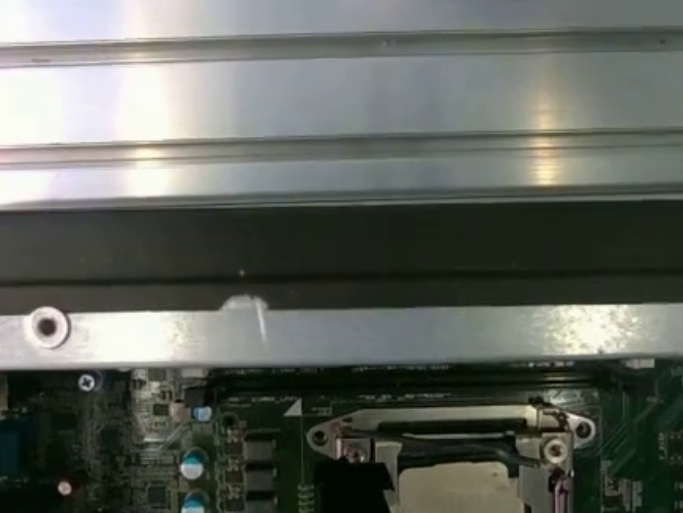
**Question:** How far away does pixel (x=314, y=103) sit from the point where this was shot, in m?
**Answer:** about 0.245m

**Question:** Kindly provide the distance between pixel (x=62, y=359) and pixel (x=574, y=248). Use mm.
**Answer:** about 62mm

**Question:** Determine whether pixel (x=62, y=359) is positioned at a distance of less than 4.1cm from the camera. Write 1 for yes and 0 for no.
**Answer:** 0

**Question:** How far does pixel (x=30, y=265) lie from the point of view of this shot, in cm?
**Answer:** about 7.1cm

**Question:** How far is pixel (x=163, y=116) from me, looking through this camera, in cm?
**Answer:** about 23.9cm

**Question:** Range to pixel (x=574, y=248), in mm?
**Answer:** about 74mm

